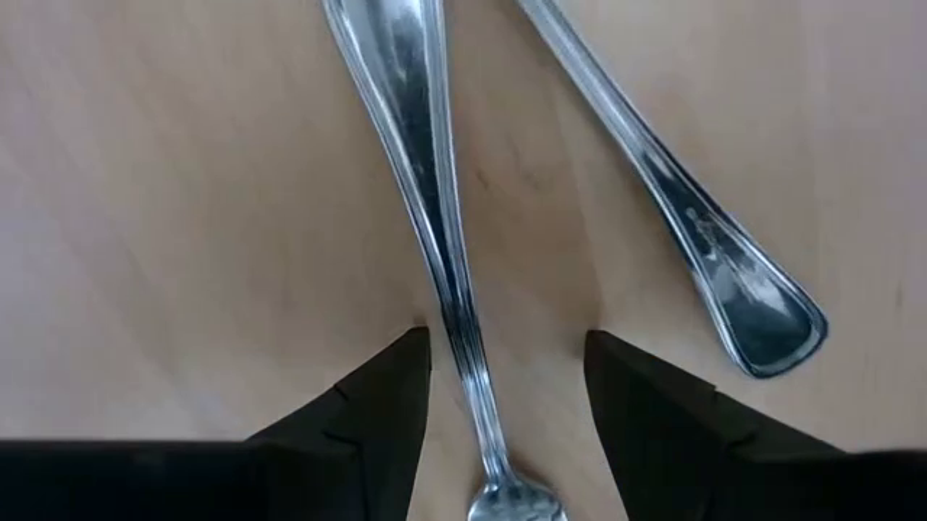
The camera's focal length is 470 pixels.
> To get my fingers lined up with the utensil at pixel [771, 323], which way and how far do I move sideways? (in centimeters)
Best guess: 6.0 centimeters right.
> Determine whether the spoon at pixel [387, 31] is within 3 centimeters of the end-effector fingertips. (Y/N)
N
